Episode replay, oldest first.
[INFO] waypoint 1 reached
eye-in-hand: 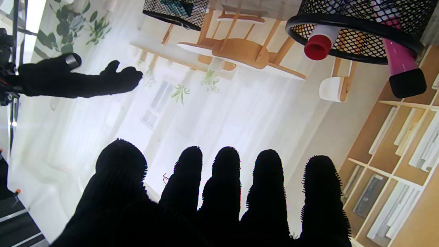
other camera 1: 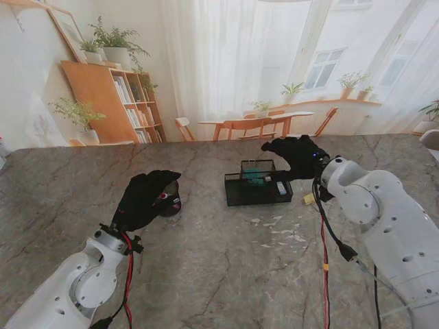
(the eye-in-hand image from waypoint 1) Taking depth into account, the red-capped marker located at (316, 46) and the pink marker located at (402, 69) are 58 mm apart.
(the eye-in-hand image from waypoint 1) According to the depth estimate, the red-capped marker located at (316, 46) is 129 mm from the camera.
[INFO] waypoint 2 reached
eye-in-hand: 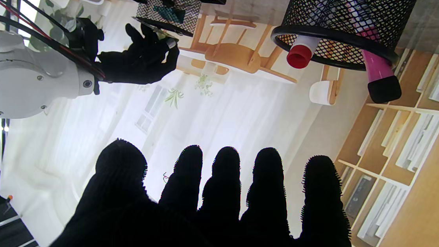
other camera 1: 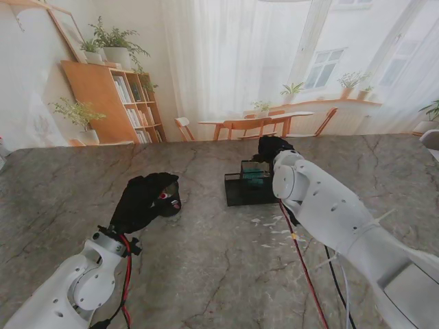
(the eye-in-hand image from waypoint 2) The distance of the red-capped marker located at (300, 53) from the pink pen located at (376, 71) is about 57 mm.
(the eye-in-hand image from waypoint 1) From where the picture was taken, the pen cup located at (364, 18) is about 118 mm away.
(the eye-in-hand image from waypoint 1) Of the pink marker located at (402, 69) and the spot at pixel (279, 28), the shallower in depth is the pink marker located at (402, 69).
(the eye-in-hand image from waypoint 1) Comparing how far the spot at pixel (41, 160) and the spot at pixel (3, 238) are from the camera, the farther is the spot at pixel (3, 238).
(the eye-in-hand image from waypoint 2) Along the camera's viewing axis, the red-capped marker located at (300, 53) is 136 mm out.
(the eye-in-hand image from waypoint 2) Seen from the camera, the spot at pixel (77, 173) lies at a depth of 819 mm.
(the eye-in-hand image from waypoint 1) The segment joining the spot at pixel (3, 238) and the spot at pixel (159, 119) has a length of 2549 mm.
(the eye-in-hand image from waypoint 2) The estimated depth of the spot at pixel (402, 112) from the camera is 356 mm.
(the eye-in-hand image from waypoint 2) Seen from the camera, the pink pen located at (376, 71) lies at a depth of 145 mm.
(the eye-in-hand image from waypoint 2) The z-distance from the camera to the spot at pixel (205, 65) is 584 mm.
